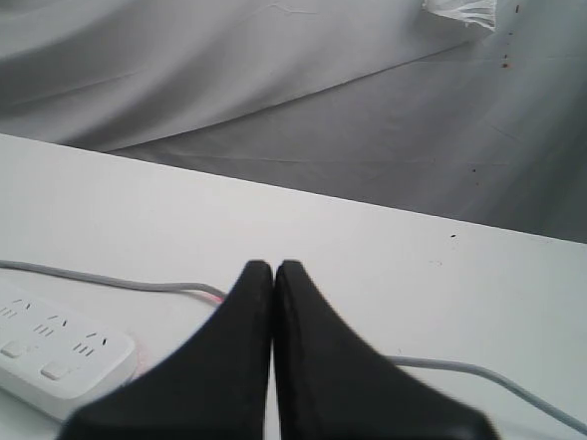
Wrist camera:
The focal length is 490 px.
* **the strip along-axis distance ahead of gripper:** 20.8 centimeters
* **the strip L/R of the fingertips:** left
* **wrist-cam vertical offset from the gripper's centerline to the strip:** 17.0 centimeters down
